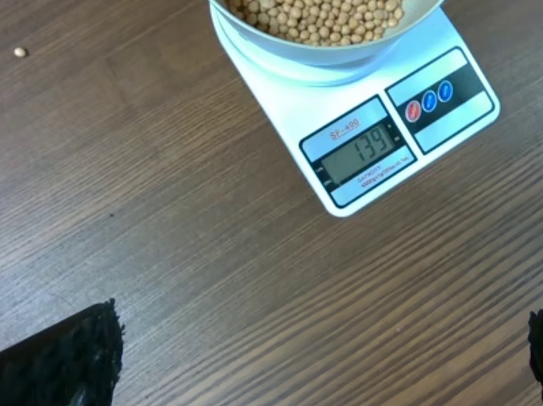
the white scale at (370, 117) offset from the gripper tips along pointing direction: 22.9 cm
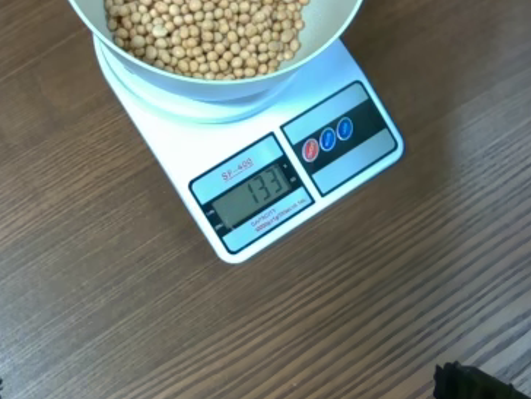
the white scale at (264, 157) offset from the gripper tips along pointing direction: 22.9 cm
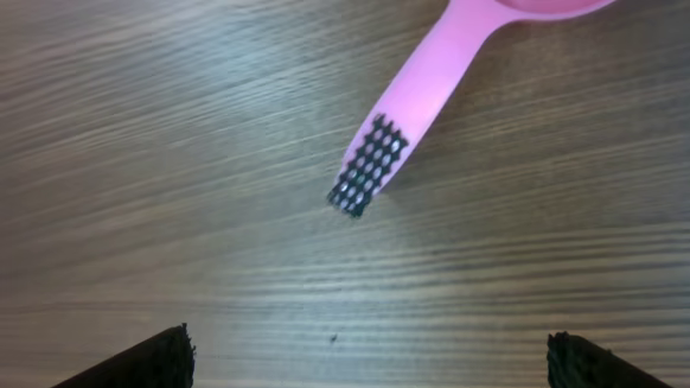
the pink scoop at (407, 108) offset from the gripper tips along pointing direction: 8.2 cm
